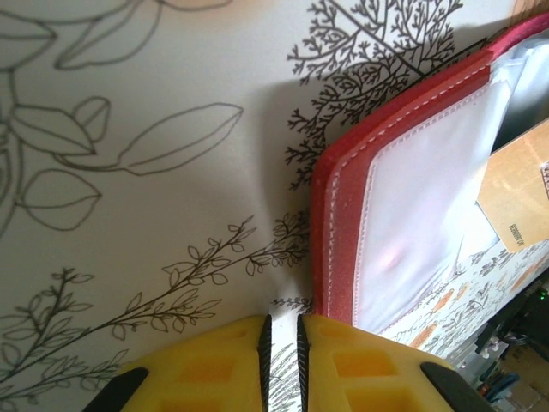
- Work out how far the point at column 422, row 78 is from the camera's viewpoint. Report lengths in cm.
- Approximately 7.8 cm.
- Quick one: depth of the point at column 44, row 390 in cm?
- 6.1 cm from the camera.
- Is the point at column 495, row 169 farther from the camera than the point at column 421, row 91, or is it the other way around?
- It's the point at column 495, row 169.
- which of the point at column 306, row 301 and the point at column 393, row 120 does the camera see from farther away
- That's the point at column 306, row 301.
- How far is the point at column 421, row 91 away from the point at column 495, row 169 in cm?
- Best guess: 6.2 cm.
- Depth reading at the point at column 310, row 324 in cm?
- Approximately 8.1 cm.
